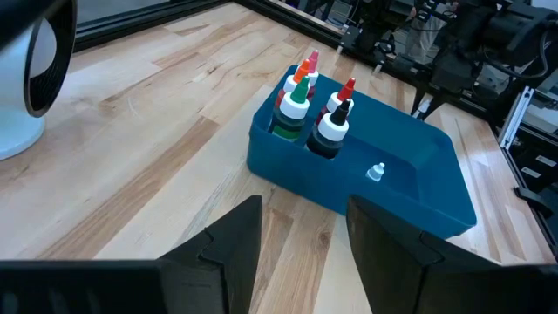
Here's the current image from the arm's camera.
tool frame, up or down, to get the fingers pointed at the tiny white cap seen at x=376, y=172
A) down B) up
A) down
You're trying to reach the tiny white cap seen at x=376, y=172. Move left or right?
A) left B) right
B) right
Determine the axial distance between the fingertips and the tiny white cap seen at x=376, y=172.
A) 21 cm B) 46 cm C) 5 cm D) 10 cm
A) 21 cm
